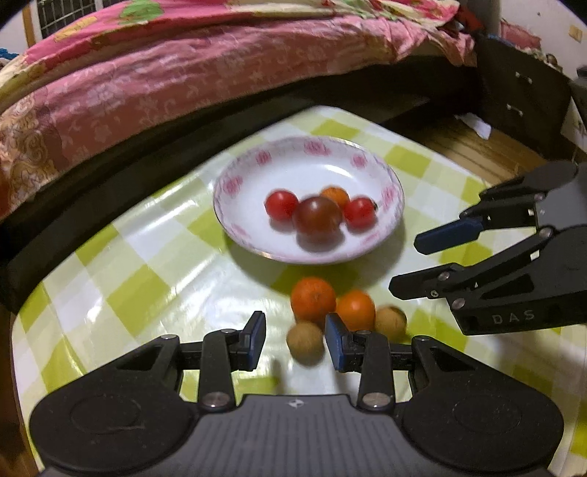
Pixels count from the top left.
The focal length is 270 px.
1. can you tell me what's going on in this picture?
black robotic fingers are around some small round fruits or tomatoes on a green and white checkered surface, next to a white floral bowl holding a few more, with a pink floral cloth in the background.
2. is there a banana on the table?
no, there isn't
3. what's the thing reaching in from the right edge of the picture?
a black robotic hand
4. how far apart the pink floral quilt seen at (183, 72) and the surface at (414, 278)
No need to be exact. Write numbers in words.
thirty-two centimetres
